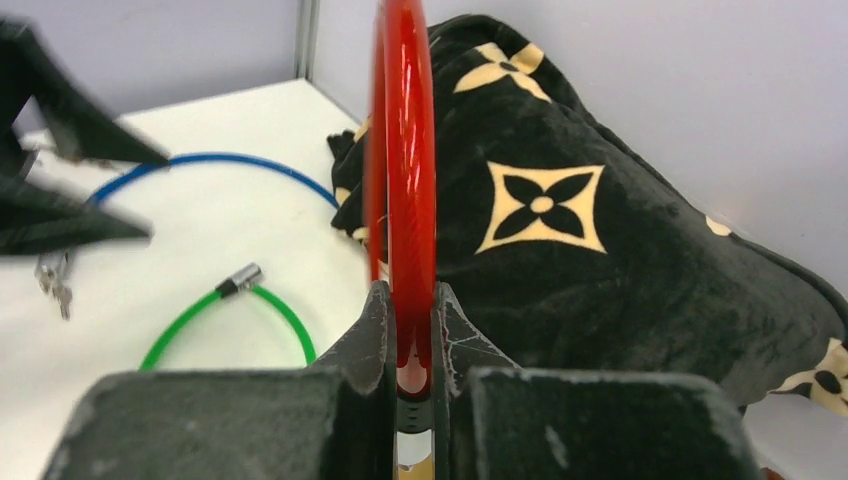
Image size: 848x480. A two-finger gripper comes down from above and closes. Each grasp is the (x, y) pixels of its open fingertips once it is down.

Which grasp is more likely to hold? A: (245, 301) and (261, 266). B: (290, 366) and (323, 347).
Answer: A

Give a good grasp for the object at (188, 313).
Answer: [[249, 310], [274, 286]]

